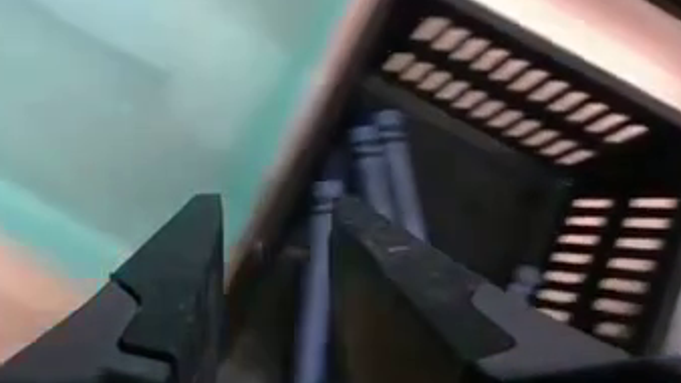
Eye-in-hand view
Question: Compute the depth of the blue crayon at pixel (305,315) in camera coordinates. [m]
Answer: 0.220 m.

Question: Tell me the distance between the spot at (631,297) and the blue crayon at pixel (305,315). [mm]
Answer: 96 mm.

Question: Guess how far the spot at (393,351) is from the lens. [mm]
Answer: 82 mm.

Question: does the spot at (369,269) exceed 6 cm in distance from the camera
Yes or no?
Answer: Yes.

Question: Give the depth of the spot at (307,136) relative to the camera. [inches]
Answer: 6.9 in.

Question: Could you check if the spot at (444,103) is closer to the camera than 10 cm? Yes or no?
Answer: No.

